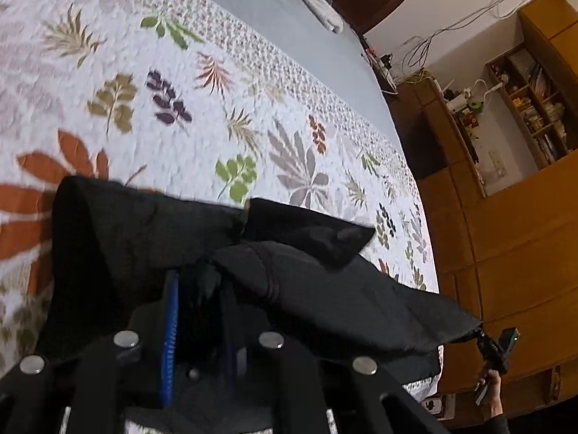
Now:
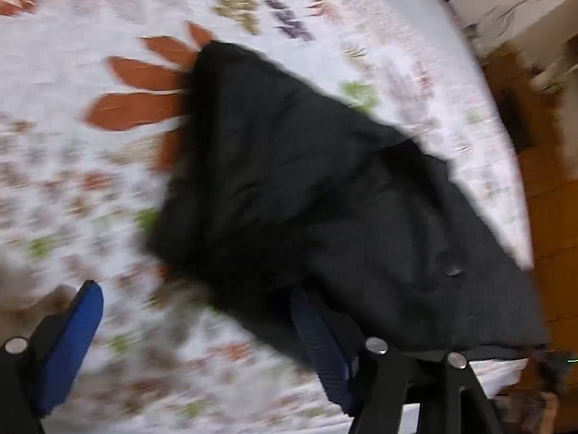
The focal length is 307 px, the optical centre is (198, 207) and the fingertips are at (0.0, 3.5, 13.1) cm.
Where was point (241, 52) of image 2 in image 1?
[96, 182]
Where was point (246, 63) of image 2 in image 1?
[103, 192]
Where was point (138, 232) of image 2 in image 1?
[21, 349]
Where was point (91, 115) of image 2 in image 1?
out of view
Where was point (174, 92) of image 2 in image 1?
[45, 215]
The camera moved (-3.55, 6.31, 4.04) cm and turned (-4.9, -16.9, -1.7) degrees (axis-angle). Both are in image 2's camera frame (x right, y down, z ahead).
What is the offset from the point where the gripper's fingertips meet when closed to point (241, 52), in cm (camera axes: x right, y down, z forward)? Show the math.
In image 1: (96, 182)
Lens distortion: too large to triangulate
Depth by eye ≈ 16.8 cm
Right of the camera ≈ 2.6 cm
Down from the camera ≈ -9.4 cm
From the fingertips = (right, down, depth) - fingertips = (2.6, -9.4, 16.8) - (0.0, 3.5, 13.1) = (2.6, -12.9, 3.7) cm
Between the fingers? no
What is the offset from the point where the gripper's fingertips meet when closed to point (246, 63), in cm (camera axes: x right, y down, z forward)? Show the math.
In image 1: (103, 192)
Lens distortion: too large to triangulate
Depth by eye ≈ 16.5 cm
Right of the camera ≈ 2.8 cm
Down from the camera ≈ -8.5 cm
From the fingertips = (right, down, depth) - fingertips = (2.8, -8.5, 16.5) - (0.0, 3.5, 13.1) = (2.8, -12.0, 3.4) cm
Between the fingers? no
